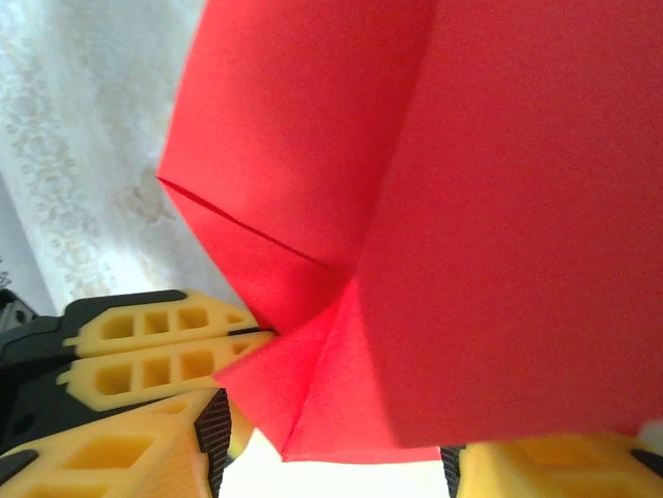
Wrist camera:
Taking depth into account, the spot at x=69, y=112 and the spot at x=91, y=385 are 20.3 cm apart.
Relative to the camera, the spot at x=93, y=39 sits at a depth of 18.5 cm.
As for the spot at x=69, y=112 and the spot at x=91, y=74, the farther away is the spot at x=69, y=112.
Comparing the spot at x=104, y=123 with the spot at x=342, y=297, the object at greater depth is the spot at x=104, y=123.
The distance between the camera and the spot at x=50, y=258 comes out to 48.7 cm.
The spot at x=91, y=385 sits 11.5 cm from the camera.
